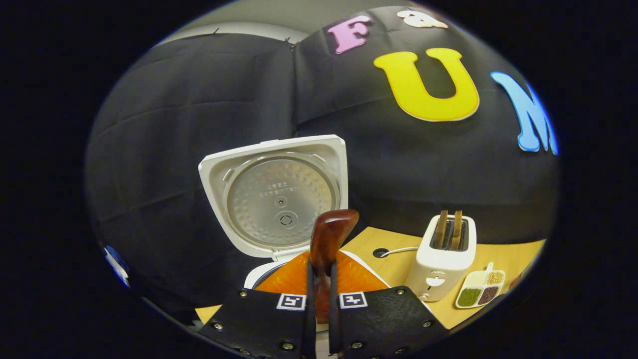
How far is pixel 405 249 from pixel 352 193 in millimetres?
343

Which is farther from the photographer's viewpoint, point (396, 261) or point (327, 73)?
point (327, 73)

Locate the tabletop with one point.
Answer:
[499, 255]

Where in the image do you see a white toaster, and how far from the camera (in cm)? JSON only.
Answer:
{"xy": [441, 262], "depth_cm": 17.9}

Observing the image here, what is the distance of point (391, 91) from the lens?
41.4 cm

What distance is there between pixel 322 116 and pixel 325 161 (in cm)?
50.9

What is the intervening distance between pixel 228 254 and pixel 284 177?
0.809 metres

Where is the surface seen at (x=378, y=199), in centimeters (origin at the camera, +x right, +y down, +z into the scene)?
(22.5, 7.5, 58.9)

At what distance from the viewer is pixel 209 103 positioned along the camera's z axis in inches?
21.45

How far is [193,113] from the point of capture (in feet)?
1.663

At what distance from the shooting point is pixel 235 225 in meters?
0.214

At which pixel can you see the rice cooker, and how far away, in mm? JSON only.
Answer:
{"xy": [279, 200], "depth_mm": 235}

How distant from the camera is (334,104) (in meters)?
0.588

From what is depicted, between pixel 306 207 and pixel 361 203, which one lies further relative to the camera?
pixel 361 203

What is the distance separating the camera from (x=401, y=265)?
1.221 feet

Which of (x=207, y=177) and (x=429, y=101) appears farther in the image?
(x=429, y=101)

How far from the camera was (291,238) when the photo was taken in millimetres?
260

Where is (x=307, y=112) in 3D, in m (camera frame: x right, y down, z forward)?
(-0.060, -0.384, 0.712)

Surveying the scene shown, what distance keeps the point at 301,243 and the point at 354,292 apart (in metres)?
0.212

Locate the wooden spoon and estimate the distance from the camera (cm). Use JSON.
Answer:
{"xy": [329, 240], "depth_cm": 9.8}

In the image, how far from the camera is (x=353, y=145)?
0.597 meters
